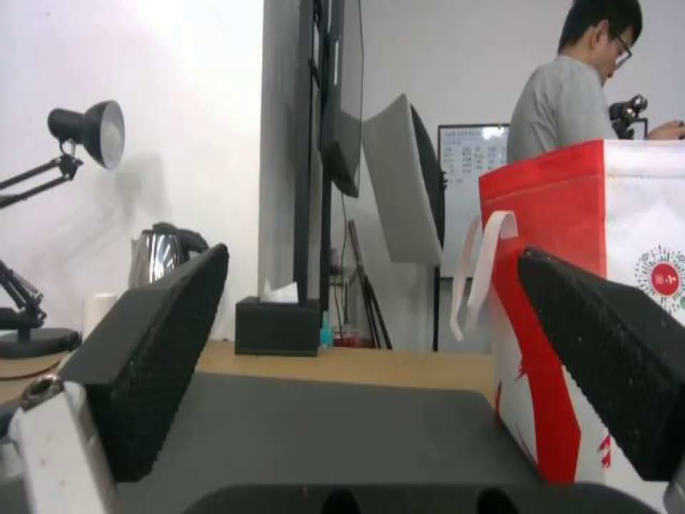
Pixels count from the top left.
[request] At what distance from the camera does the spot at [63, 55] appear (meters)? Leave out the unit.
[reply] 1.016
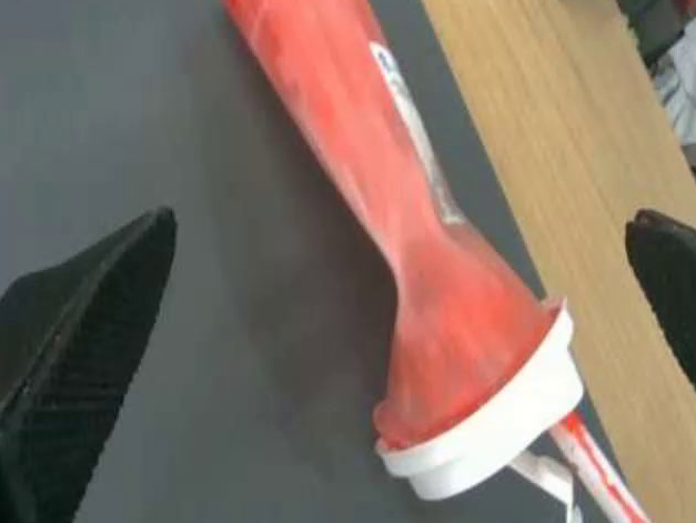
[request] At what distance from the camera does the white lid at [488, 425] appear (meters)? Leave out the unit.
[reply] 0.180
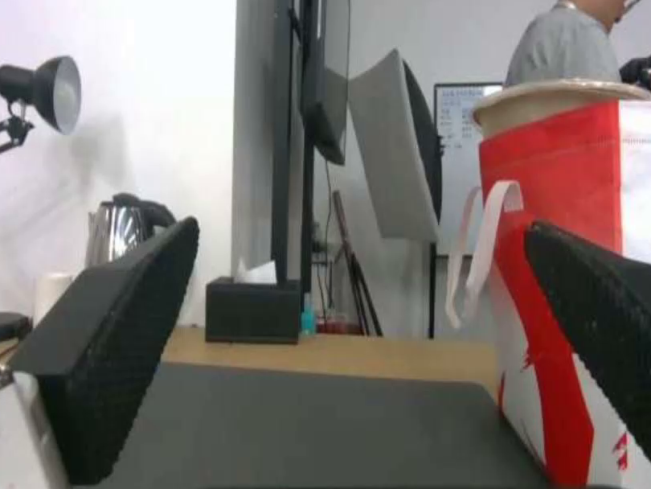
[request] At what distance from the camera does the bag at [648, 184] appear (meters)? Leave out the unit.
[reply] 0.312
